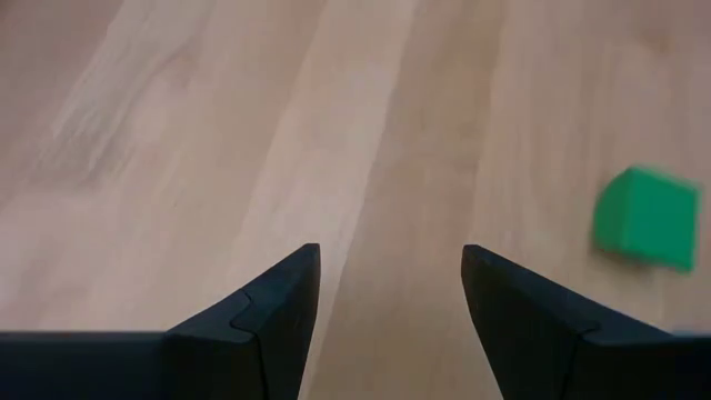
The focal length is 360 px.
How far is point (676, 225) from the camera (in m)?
0.145
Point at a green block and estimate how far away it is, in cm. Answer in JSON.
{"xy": [647, 218], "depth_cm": 14.5}
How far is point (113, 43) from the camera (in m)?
0.169
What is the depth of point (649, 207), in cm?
14.6
